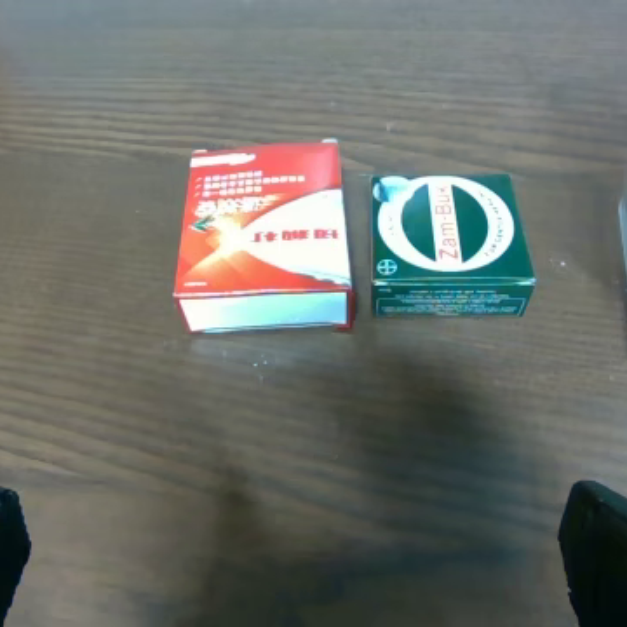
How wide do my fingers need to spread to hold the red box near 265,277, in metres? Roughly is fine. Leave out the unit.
0.07
